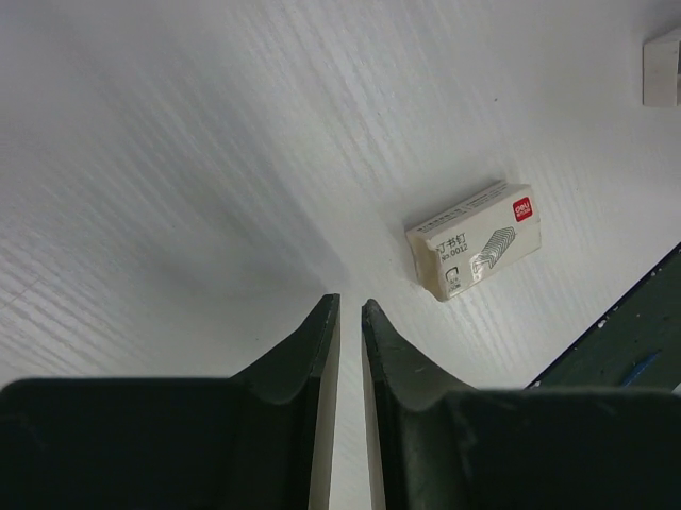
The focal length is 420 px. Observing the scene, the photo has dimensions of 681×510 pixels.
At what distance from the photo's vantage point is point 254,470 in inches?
1.73

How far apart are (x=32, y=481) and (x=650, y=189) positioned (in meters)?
0.276

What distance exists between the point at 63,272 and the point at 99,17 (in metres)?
0.073

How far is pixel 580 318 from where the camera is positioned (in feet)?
0.781

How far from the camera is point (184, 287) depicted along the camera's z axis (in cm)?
14.1

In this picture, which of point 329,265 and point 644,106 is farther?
point 644,106

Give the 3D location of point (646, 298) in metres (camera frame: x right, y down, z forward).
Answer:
(0.187, 0.026, 0.256)

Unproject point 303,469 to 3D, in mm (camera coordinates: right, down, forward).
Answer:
(-6, 32, 63)

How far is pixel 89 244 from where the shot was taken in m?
0.125

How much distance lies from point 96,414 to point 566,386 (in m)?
0.278

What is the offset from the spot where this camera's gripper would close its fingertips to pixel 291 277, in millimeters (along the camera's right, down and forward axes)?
(-22, -11, 7)

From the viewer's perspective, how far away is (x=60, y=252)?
4.83 inches

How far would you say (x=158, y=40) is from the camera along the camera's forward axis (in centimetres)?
11.4

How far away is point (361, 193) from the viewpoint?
156mm

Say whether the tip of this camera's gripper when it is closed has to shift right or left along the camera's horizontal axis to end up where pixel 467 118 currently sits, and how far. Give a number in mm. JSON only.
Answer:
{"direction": "right", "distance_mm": 47}

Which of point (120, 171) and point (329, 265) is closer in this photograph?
point (120, 171)

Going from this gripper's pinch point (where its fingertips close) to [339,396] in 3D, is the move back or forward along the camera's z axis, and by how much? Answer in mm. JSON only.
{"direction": "forward", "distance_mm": 36}

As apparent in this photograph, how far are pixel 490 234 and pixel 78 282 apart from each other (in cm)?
14.6

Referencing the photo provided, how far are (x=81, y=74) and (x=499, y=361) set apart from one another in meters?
0.217

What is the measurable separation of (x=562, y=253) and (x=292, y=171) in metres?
0.150

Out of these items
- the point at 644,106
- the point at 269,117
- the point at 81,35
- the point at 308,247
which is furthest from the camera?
the point at 644,106

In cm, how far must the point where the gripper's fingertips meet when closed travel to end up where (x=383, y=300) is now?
3.1

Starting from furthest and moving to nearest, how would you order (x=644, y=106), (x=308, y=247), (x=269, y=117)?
(x=644, y=106) > (x=308, y=247) > (x=269, y=117)

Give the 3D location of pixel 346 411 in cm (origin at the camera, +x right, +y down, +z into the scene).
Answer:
(0.0, 7.1, 19.0)

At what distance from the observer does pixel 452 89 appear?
15.6 centimetres

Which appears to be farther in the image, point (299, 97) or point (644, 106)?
point (644, 106)

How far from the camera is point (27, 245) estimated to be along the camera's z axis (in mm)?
119
